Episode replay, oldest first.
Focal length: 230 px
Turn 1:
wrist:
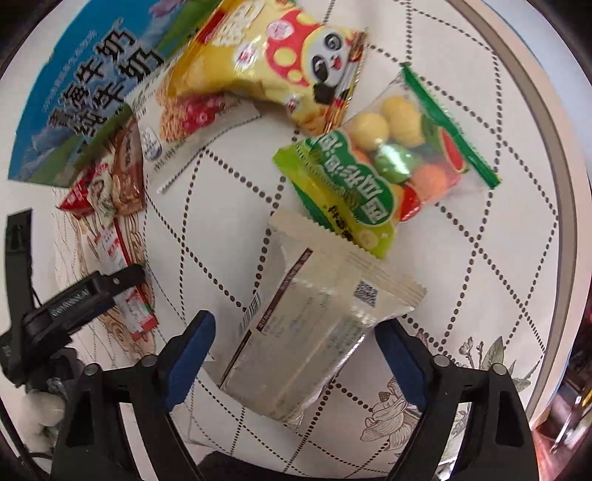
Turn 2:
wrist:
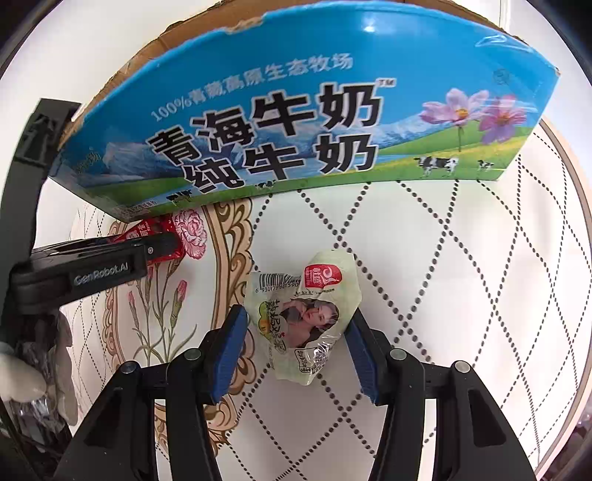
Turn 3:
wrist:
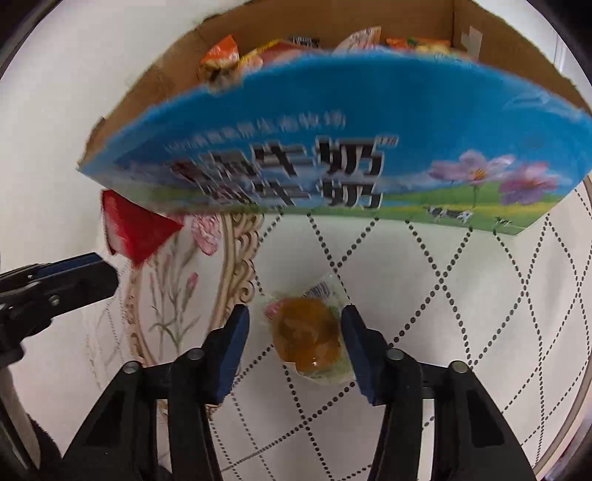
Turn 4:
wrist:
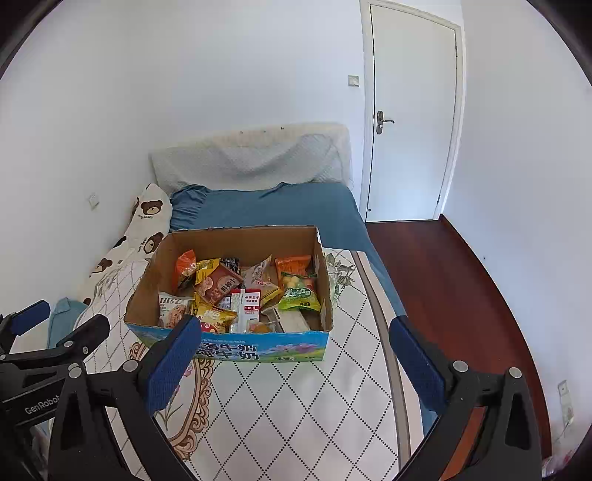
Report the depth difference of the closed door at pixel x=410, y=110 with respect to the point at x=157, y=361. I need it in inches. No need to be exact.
I'd say 50 inches.
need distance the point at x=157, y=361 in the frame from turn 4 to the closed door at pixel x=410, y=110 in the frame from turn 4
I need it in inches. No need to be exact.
77 inches or so.
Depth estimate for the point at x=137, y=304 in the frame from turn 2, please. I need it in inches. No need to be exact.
The camera is 7 inches from the point at x=137, y=304 in the frame from turn 2.
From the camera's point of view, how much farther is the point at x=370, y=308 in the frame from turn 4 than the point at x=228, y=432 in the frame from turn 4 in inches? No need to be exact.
6 inches, approximately.
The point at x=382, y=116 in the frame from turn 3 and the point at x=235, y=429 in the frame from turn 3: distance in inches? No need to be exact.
Around 9 inches.
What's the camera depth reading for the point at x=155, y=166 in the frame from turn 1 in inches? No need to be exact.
Maybe 6 inches.
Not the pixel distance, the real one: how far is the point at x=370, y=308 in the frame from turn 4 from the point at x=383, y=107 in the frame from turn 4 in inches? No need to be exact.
About 62 inches, straight-line.
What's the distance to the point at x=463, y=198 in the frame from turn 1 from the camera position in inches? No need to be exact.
4 inches.
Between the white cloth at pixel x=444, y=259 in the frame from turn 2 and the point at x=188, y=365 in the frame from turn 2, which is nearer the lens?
Looks like the point at x=188, y=365 in the frame from turn 2.
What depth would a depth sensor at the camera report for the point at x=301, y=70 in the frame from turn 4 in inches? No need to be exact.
Estimated at 47 inches.
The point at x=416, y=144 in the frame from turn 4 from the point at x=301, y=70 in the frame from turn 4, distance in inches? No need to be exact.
I get 42 inches.
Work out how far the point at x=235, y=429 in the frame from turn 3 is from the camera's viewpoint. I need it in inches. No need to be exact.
6 inches from the camera.
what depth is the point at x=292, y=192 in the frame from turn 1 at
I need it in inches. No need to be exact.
That's 4 inches.
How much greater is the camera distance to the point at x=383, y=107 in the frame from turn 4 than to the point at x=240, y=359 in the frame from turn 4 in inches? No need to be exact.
40 inches behind.
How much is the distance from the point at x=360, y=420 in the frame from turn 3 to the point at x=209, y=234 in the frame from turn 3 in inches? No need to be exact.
It comes to 8 inches.
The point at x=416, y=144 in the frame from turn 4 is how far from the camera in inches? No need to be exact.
I'd say 60 inches.
